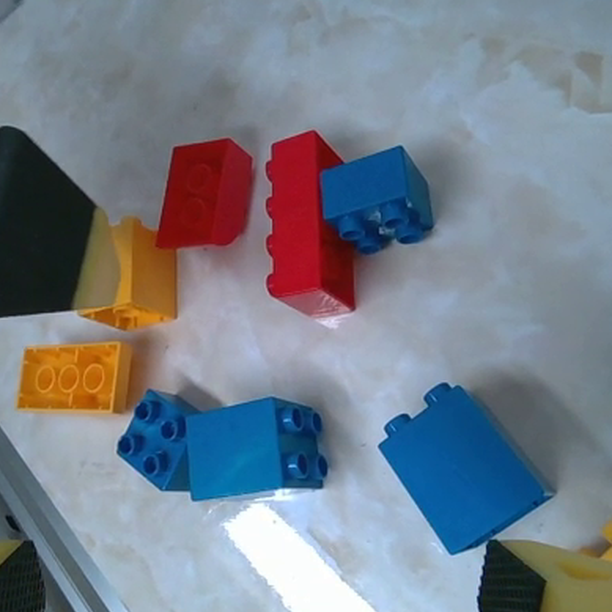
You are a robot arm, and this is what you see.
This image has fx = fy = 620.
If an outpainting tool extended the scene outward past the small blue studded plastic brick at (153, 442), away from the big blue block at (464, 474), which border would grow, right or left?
Left
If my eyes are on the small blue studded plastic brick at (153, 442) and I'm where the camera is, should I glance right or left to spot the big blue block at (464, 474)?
Right
